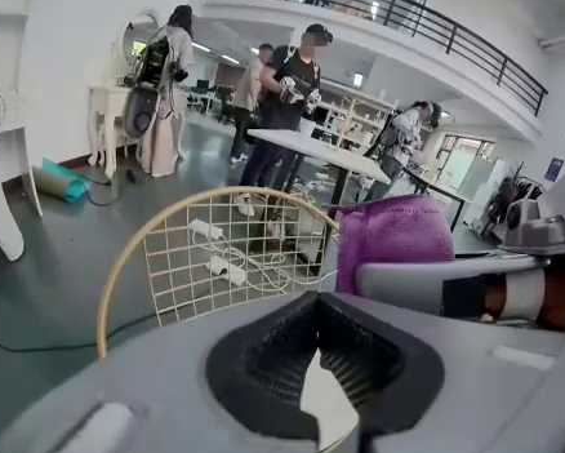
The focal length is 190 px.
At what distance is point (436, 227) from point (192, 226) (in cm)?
137.1

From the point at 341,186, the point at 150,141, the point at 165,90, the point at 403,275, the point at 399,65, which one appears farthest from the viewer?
the point at 399,65

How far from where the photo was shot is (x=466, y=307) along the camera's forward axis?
67 millimetres

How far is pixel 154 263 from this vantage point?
0.986m

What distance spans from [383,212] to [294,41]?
4.142m

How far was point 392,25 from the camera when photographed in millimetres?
1966

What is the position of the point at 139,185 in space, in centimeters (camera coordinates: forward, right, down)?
(152.5, -125.4, -32.2)

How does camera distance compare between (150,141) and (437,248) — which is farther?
(150,141)

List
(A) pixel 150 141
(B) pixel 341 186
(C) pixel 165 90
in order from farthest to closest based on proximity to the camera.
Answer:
(A) pixel 150 141 > (C) pixel 165 90 > (B) pixel 341 186

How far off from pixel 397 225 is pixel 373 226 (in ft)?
0.058

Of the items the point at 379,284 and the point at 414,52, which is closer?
the point at 379,284

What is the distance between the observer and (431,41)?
6.076 ft

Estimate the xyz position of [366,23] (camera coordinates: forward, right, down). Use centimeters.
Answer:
(195.8, 126.1, -328.3)

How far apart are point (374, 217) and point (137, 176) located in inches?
83.39

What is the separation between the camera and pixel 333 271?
129.2 centimetres

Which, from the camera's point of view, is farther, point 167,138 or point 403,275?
point 167,138

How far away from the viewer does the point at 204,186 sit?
1.809 meters

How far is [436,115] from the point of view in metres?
1.388

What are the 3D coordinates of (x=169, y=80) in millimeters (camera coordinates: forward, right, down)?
(1308, -1018, -1195)

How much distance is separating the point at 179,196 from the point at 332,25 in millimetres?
3632

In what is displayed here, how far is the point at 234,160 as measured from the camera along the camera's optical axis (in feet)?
8.532

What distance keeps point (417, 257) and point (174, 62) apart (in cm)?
201.9

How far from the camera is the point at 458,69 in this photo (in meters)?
1.761
